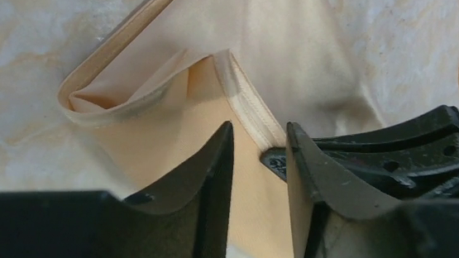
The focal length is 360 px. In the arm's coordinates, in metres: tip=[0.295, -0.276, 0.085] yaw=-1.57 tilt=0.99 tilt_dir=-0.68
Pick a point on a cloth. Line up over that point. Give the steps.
Cloth: at (231, 70)
Spot straight below the gripper: (190, 110)
Error right in the image ≈ 0.018 m
Error up in the image ≈ 0.021 m
Image right, in the arm's axes = (cos(yaw), sin(yaw)) = (cos(-1.57), sin(-1.57)) = (0.001, -1.000)
Image up, in the arm's axes = (-sin(yaw), cos(yaw)) = (1.000, 0.001)
Move = error right × image right + error up × image up = 0.018 × (0.001, -1.000) + 0.021 × (1.000, 0.001) = (0.021, -0.018) m
Target = tip + move = (0.295, -0.276) + (0.021, -0.018) = (0.316, -0.294) m
Distance to move = √(0.021² + (-0.018)²) = 0.028 m
Lined up before the move (within 0.02 m)? 0.028 ≥ 0.02, so no
